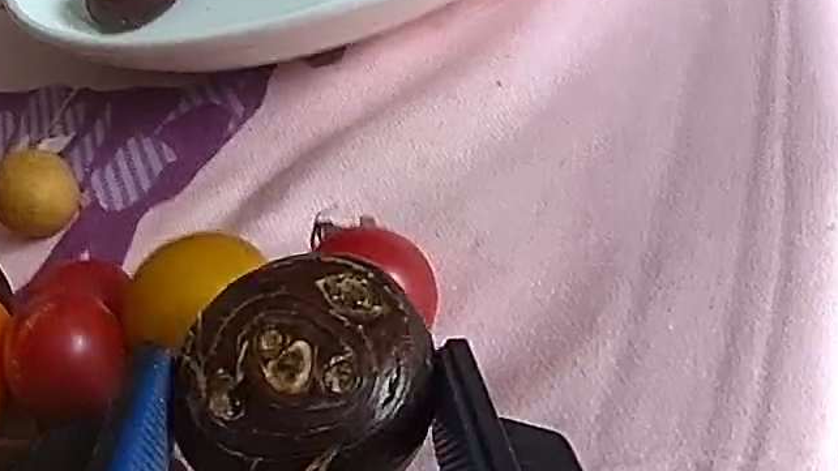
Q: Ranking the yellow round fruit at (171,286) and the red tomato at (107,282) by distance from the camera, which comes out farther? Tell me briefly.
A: The red tomato.
